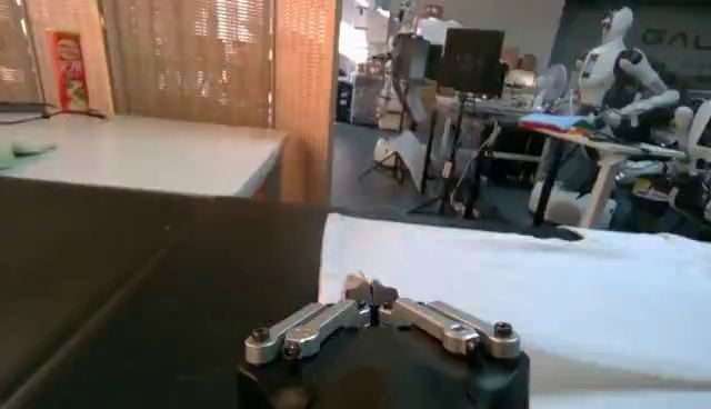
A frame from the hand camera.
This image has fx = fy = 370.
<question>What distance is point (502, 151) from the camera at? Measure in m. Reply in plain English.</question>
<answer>Along the camera's viewing axis, point (502, 151) is 4.13 metres out.</answer>
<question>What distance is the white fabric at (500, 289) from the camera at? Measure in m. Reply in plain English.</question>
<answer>Along the camera's viewing axis, the white fabric at (500, 289) is 0.38 metres out.</answer>
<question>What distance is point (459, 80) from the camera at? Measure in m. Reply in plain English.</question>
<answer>Along the camera's viewing axis, point (459, 80) is 2.33 metres out.</answer>
